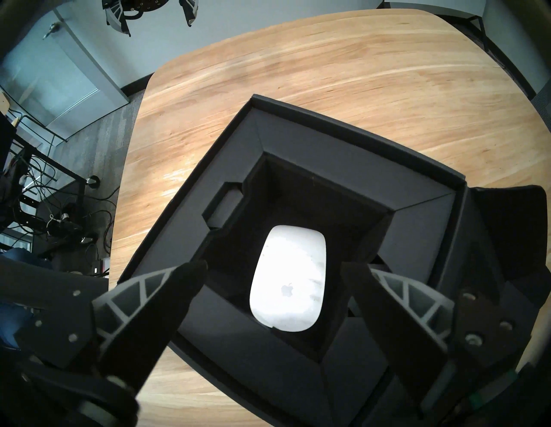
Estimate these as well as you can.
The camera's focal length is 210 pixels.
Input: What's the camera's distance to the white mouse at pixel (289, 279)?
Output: It's 6.4 in away.
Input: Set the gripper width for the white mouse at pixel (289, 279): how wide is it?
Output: The white mouse at pixel (289, 279): about 2.2 in.
